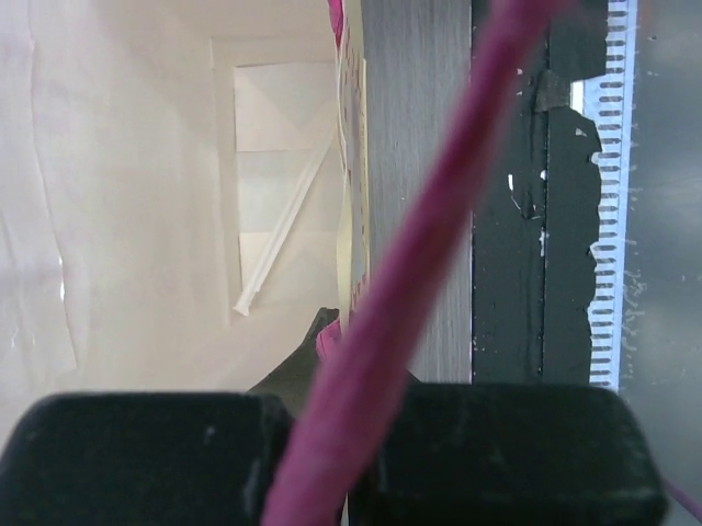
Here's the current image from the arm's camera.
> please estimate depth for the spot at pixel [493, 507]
Approximately 2.9 centimetres
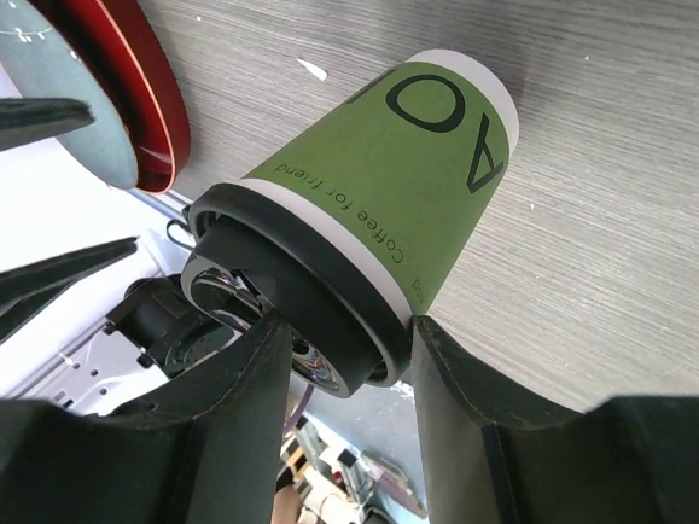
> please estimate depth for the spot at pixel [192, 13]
Approximately 30.4 centimetres
